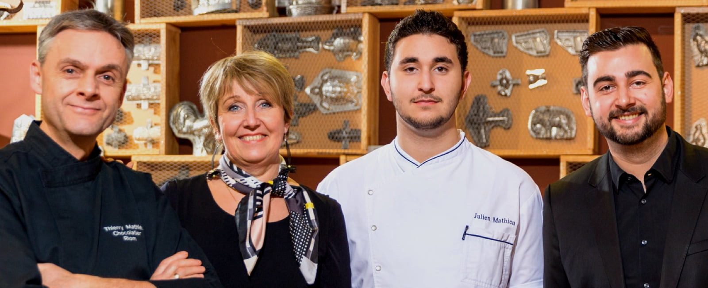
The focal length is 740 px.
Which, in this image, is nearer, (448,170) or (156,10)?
(448,170)

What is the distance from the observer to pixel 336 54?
389cm

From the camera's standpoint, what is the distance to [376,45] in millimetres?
3822

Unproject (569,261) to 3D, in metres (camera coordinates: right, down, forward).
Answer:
(0.60, 0.33, 2.04)

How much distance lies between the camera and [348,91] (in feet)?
12.7

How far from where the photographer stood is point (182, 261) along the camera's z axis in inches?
65.0

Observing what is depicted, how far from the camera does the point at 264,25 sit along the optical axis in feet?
12.7

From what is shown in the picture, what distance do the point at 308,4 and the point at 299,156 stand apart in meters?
0.80

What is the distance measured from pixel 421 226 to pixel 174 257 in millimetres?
719

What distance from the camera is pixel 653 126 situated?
6.58 ft

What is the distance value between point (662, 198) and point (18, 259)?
1594mm

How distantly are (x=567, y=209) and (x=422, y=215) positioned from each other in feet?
1.37

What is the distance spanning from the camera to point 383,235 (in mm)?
2064

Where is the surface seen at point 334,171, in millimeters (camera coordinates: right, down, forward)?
(-59, 83, 2256)

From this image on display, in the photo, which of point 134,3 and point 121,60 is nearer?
point 121,60

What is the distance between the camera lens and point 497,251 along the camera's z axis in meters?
2.02

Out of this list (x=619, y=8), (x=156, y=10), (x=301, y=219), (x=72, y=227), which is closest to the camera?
(x=72, y=227)

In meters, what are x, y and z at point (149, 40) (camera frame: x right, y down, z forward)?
(-1.15, -0.58, 4.12)

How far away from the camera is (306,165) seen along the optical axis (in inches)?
161

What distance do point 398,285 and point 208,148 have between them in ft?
7.08

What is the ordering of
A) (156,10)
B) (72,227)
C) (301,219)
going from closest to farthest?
(72,227), (301,219), (156,10)

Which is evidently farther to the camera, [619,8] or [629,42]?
[619,8]

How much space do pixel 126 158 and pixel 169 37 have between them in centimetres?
74
